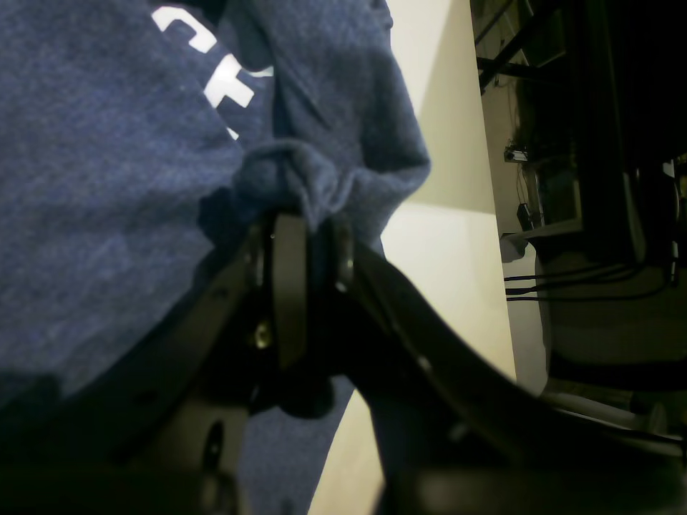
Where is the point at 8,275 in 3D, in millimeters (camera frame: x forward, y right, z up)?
(96, -85, -5)

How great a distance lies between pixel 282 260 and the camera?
94 mm

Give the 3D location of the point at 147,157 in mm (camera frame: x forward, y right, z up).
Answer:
(119, -60, 31)

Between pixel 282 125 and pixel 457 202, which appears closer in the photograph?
pixel 282 125

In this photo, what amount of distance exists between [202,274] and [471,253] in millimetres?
237

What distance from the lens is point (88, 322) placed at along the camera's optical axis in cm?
10.7

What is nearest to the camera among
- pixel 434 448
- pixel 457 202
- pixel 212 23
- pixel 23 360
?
pixel 434 448

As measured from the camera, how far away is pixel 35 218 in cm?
10.0

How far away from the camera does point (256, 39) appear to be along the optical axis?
0.142 metres

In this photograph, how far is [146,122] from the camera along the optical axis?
12.0cm

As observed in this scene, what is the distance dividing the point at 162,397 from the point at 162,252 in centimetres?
7.3

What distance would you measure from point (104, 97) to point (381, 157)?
0.309ft

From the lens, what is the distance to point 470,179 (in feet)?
1.041

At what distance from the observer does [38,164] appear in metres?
0.102

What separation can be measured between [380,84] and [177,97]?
0.073 metres

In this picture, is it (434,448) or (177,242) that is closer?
(434,448)

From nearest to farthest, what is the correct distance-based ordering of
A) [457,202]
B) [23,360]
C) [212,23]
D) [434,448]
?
[434,448]
[23,360]
[212,23]
[457,202]

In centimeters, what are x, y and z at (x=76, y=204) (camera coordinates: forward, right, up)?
(10.5, -7.3, 1.5)

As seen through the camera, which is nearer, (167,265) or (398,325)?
(398,325)

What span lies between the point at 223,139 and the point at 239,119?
0.011m

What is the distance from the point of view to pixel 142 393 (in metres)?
0.058

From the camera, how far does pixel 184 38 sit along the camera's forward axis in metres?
0.130
